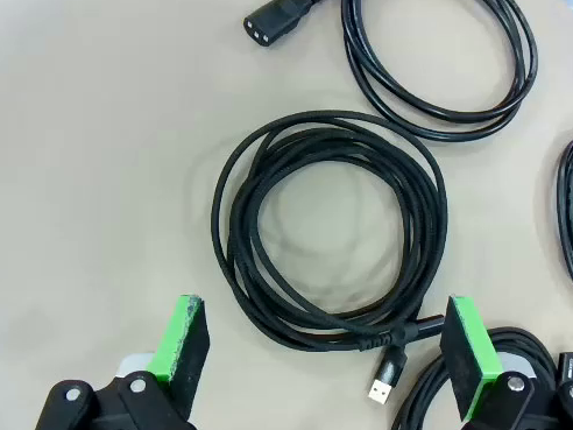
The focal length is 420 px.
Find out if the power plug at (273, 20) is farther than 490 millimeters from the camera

nope

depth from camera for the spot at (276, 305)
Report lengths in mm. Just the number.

236

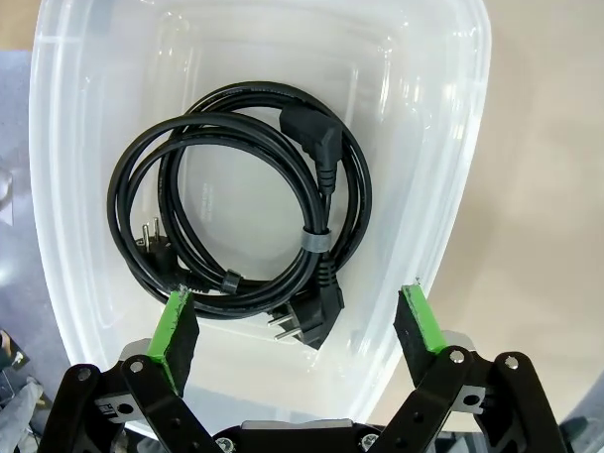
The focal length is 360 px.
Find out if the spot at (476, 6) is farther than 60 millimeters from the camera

yep

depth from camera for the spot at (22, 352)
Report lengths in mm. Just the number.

1793

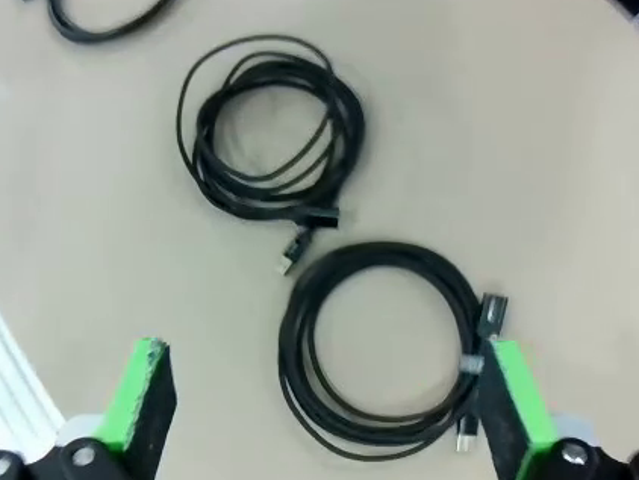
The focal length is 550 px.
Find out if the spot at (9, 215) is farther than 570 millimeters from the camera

nope

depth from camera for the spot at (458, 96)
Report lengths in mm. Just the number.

417

